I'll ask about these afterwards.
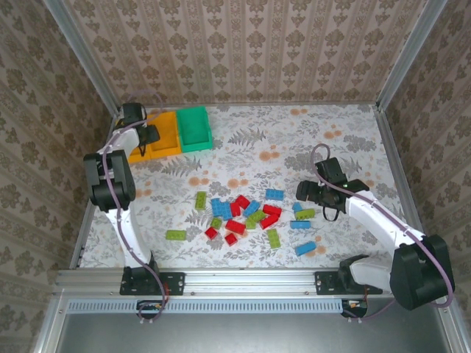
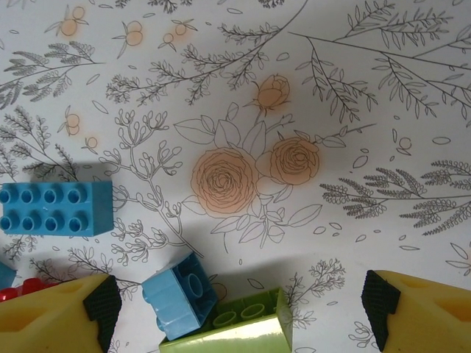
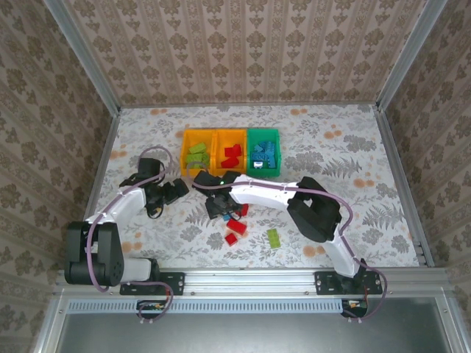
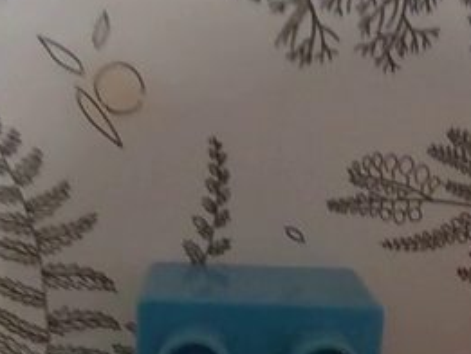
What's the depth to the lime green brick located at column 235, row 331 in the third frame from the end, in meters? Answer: 0.133
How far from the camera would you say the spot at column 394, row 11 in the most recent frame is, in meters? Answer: 0.103
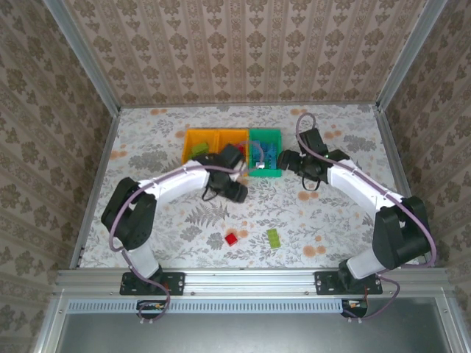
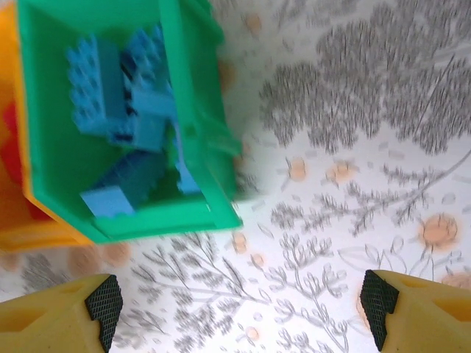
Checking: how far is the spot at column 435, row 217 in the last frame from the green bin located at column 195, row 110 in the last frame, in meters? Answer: 0.156
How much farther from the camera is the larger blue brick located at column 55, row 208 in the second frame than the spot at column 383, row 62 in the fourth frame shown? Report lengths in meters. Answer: 0.062
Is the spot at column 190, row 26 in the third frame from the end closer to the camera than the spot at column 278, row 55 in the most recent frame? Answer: Yes
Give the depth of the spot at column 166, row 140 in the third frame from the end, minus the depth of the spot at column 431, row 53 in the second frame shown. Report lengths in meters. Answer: -0.038
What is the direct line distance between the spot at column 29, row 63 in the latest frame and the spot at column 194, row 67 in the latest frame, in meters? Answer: 0.111
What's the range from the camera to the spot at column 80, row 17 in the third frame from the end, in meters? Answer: 0.102
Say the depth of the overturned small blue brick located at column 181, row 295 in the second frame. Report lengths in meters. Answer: 0.138
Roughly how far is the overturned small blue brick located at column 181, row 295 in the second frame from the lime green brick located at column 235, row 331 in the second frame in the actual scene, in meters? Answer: 0.031
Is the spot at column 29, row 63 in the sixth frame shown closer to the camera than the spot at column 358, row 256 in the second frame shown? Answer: No
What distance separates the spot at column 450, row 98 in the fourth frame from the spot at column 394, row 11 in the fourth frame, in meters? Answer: 0.015
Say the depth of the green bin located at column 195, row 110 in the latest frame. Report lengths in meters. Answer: 0.146
